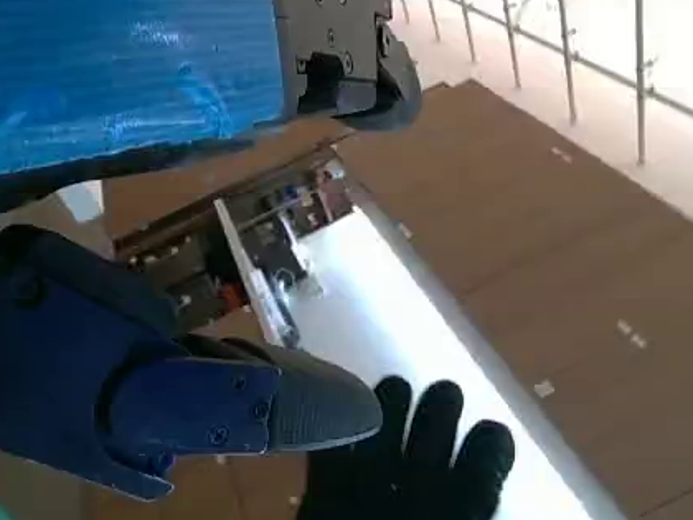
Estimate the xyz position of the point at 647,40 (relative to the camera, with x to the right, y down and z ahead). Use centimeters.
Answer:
(136.5, -100.0, 302.6)

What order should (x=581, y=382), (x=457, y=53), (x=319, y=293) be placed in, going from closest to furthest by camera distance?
(x=581, y=382)
(x=319, y=293)
(x=457, y=53)

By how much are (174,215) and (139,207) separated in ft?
0.85

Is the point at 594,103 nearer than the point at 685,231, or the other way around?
the point at 685,231

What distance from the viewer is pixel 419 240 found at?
2755mm

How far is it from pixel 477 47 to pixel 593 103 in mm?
1000

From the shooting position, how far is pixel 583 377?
2.05 meters

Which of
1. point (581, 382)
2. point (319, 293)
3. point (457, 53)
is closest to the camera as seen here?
point (581, 382)

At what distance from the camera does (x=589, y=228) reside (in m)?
2.48

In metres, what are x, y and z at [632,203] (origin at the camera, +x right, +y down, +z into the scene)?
(1.067, -0.211, 2.501)

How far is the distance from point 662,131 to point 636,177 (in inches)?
11.40

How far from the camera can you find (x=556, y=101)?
11.761ft

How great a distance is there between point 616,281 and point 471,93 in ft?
5.01

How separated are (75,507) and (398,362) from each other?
1302mm

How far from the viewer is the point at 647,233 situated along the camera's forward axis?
2371 millimetres

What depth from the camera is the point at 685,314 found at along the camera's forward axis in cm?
208.6

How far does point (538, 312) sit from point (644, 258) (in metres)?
0.41

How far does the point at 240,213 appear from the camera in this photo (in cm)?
353.3

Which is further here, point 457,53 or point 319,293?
point 457,53

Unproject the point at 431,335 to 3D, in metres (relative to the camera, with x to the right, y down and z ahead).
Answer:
(0.340, 0.308, 2.675)

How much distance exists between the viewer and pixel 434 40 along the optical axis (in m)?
4.46

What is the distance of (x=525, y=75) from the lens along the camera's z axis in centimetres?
378.2

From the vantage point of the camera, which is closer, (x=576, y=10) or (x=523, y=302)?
(x=523, y=302)
